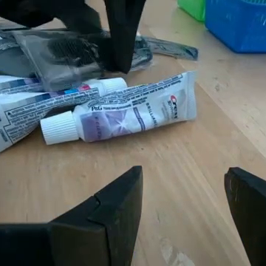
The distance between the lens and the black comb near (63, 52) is 16.2 centimeters.
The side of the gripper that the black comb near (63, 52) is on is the left.
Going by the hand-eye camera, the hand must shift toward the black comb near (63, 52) up.
